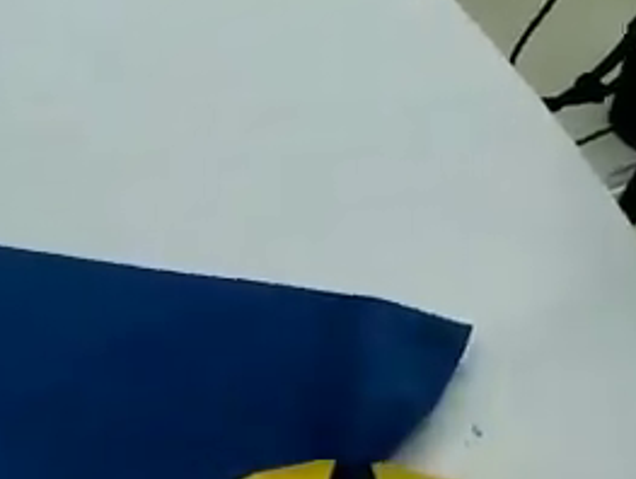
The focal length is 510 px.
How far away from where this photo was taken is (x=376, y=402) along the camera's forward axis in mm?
129

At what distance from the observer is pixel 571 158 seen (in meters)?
0.179

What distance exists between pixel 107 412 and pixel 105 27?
0.230 m

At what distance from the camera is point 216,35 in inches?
9.64

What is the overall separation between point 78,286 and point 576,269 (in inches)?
6.55

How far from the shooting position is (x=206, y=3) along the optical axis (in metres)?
0.265

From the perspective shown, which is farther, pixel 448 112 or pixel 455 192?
pixel 448 112

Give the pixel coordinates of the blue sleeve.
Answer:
[95,381]

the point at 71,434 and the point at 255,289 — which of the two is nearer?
the point at 71,434

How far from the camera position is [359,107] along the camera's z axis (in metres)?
0.203

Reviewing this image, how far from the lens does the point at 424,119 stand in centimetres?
19.6

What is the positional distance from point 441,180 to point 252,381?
0.096 m

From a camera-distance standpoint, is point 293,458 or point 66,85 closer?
point 293,458

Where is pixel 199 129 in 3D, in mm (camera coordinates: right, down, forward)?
(-49, -45, 205)

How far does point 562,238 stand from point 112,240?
16.0 centimetres

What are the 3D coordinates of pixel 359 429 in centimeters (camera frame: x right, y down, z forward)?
(1.0, 4.9, 12.5)

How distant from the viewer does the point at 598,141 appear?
1.141 meters

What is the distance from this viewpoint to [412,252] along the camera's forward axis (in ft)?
0.533
